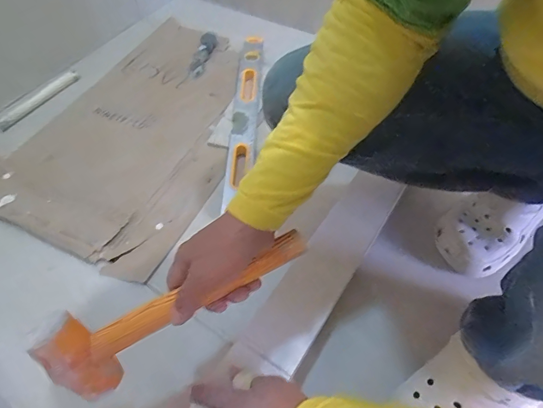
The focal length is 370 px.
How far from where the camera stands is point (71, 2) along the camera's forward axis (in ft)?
2.824

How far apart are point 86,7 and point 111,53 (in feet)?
0.640

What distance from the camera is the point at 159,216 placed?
682mm

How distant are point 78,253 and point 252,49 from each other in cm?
64.8

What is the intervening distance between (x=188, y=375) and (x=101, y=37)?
96.5 cm

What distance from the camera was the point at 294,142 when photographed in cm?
33.9

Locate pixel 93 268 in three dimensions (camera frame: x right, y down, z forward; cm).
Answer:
(-30.3, 11.0, 62.7)

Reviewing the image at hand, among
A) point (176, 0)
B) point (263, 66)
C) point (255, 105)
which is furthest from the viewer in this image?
point (176, 0)

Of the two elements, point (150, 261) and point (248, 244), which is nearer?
point (248, 244)

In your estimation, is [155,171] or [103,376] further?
[155,171]

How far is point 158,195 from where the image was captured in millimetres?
711

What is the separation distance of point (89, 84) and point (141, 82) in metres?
0.188

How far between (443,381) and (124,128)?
767mm

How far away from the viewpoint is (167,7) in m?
1.169

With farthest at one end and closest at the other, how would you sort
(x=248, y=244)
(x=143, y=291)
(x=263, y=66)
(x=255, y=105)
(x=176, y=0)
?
(x=176, y=0) > (x=263, y=66) > (x=255, y=105) > (x=143, y=291) > (x=248, y=244)

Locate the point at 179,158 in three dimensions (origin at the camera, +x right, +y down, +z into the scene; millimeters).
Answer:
(-192, -95, 771)

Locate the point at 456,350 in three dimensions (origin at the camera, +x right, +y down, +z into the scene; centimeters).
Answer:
(23.0, 18.2, 46.3)

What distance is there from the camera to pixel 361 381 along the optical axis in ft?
1.694

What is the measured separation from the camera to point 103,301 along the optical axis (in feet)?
2.005

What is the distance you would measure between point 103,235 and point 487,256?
630mm

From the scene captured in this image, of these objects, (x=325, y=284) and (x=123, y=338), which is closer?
(x=123, y=338)

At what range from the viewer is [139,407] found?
1.687 ft

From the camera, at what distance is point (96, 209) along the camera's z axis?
68.9 cm
